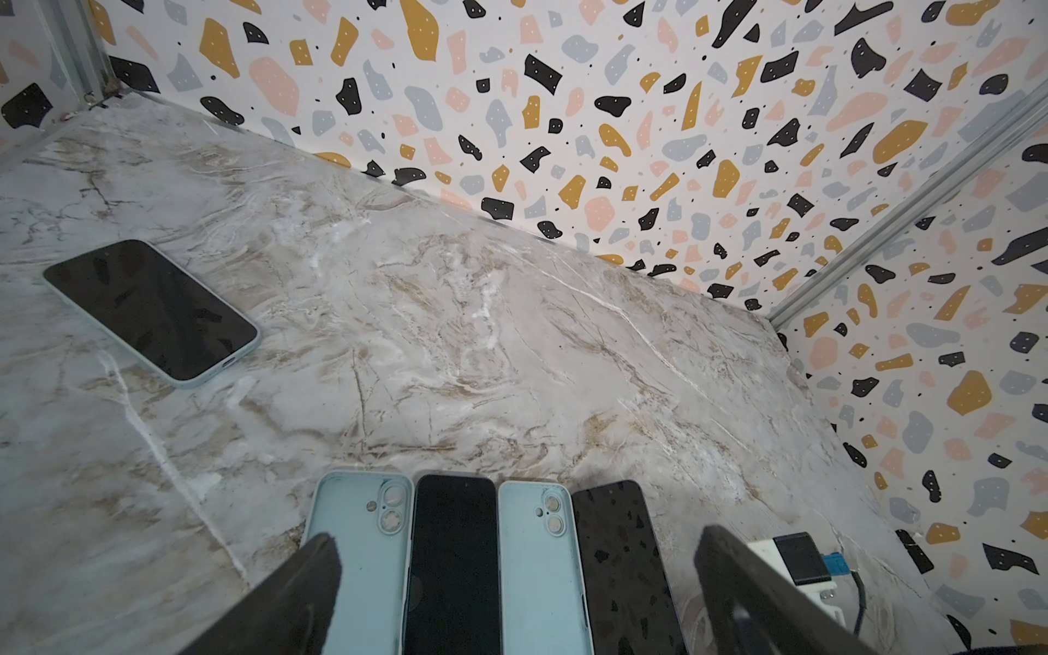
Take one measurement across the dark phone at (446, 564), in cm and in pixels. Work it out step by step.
Physical size ≈ 7.0 cm
Opposite edges: (410, 564), (498, 564)
Apparent size = 498 - 410 = 88 px
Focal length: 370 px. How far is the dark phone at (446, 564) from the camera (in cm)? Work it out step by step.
Depth = focal length · physical size / apparent size = 370 · 7.0 / 88 = 29.4 cm
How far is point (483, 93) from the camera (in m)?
0.51
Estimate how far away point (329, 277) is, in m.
0.41
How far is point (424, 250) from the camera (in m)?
0.50
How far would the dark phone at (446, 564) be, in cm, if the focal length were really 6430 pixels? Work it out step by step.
Depth = focal length · physical size / apparent size = 6430 · 7.0 / 88 = 511.5 cm
